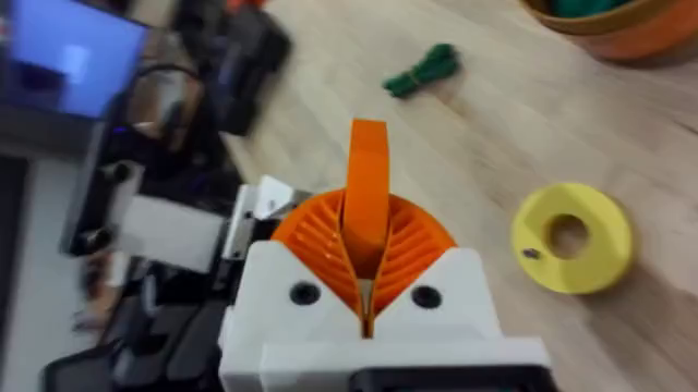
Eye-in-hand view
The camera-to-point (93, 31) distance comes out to 127 cm.
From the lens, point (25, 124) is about 272 cm away.
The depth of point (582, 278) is 31 cm.
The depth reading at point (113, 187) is 35 cm.
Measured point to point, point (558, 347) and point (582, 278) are 6 cm apart.
